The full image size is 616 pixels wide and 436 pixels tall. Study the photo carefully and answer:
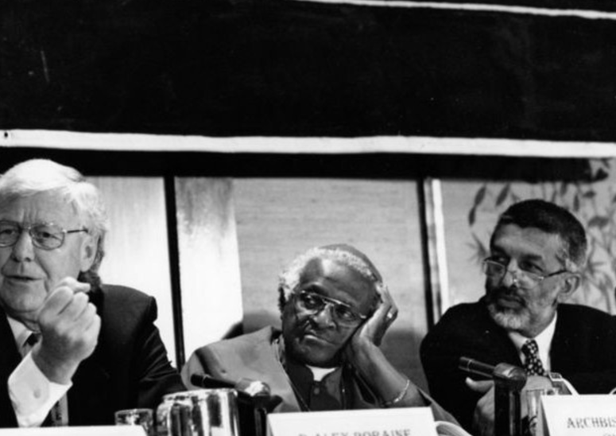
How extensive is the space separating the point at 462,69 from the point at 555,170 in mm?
581

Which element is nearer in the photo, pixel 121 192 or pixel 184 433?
pixel 184 433

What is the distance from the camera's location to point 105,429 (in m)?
4.00

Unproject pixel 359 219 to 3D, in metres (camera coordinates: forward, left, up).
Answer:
(7.31, -0.14, 0.00)

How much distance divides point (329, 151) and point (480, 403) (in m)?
0.83

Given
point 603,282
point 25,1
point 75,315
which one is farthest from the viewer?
point 603,282

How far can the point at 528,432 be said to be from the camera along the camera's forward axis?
16.0 feet

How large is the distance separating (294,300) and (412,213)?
3.58 ft

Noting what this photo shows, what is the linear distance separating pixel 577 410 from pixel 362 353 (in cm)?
168

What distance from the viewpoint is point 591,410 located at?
4.84 meters

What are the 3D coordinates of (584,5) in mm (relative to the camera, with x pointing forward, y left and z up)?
(7701, -781, 600)

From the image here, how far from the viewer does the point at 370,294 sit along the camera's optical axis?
21.8 ft

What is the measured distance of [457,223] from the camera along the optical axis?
752cm

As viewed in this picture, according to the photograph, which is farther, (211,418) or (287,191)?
(287,191)

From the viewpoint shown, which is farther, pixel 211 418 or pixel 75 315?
pixel 75 315

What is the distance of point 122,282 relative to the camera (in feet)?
22.1

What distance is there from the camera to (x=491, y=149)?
7.31 metres

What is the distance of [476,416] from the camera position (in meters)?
6.47

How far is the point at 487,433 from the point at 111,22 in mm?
1338

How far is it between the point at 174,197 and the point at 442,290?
3.08 feet

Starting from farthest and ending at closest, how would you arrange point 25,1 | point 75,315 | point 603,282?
point 603,282 → point 25,1 → point 75,315

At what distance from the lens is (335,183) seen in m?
7.28

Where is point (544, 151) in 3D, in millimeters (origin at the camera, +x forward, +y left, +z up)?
(7430, -645, 181)
